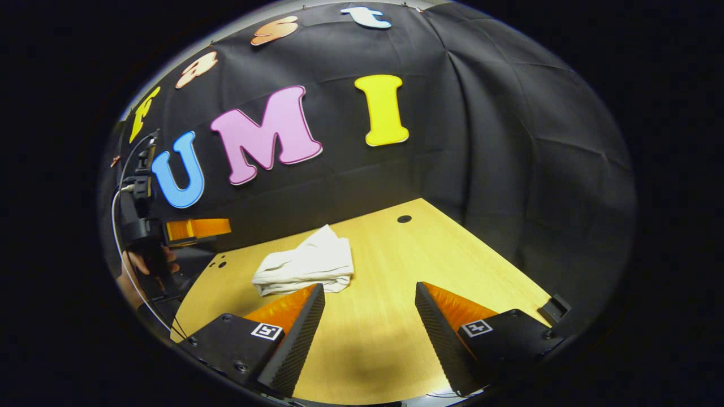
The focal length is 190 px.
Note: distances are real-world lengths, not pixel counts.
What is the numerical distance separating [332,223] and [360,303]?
452 millimetres

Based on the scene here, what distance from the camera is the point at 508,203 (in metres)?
0.549

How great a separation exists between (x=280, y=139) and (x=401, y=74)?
0.509m

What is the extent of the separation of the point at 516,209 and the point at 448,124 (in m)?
0.470

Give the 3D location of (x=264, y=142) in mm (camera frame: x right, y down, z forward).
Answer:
(-333, -252, 507)

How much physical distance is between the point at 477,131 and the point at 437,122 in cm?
16.5

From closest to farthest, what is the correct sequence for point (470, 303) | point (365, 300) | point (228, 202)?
point (470, 303) → point (365, 300) → point (228, 202)

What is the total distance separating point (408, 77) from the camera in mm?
483

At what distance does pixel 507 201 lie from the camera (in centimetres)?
54.9

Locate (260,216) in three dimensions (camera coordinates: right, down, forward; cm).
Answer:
(-42.2, 4.1, 65.9)

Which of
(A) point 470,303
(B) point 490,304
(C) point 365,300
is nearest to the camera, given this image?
(A) point 470,303

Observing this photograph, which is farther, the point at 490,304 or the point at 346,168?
the point at 346,168

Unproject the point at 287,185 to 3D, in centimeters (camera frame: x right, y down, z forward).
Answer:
(-27.6, -9.5, 61.5)

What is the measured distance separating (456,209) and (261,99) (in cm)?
94.8

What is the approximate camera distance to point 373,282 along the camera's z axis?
0.409 meters

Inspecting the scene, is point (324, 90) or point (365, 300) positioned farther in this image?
point (324, 90)

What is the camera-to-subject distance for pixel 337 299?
14.76 inches

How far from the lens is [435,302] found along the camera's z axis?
0.102 m

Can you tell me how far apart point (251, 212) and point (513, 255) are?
1153 millimetres

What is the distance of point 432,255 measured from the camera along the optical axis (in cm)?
44.4

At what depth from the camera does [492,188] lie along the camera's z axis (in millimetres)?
591

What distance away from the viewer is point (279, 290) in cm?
42.0

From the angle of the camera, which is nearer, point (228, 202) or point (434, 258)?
point (434, 258)
